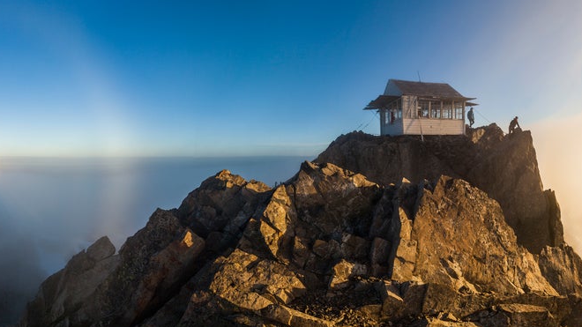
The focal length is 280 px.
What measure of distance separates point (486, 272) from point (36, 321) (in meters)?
23.8

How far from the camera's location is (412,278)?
41.0 feet

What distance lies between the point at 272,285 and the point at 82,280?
11.4 m

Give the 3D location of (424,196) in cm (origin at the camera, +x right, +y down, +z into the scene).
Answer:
(719, 184, 1514)

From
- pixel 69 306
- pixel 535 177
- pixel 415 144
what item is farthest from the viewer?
pixel 415 144

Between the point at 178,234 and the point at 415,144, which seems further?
the point at 415,144

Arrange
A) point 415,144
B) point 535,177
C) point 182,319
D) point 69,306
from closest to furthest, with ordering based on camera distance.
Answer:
point 182,319, point 69,306, point 535,177, point 415,144

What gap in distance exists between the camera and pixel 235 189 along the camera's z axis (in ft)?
61.1

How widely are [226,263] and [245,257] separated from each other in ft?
3.07

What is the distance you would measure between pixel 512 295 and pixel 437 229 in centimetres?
382

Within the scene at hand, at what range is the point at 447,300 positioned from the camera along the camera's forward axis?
11.2m

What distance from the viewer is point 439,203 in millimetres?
15248

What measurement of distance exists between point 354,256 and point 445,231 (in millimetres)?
5126

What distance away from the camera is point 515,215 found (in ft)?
98.6

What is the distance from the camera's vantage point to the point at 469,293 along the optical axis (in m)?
12.2

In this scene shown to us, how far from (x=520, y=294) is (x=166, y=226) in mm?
17410

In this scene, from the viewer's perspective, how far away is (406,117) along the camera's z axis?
38901 millimetres

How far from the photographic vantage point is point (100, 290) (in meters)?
13.4

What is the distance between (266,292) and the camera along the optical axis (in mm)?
11373

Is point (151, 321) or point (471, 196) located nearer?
point (151, 321)

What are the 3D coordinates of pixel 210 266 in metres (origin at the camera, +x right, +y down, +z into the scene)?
(-3.78, 4.83, 12.67)

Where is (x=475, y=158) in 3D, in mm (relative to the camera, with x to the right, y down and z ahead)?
(23826, -624, 36517)

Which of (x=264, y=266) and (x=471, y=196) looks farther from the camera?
(x=471, y=196)
